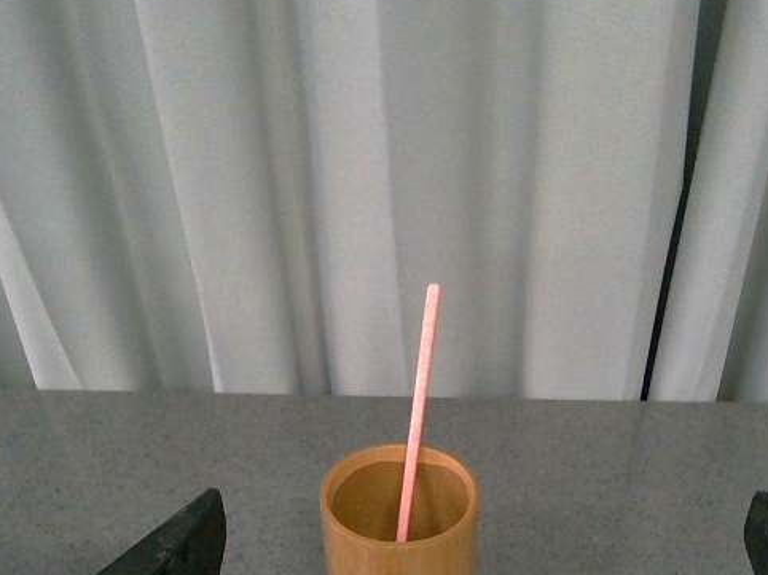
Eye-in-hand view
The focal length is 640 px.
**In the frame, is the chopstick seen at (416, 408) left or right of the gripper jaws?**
left

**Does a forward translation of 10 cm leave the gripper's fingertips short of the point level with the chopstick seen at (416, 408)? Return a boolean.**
true

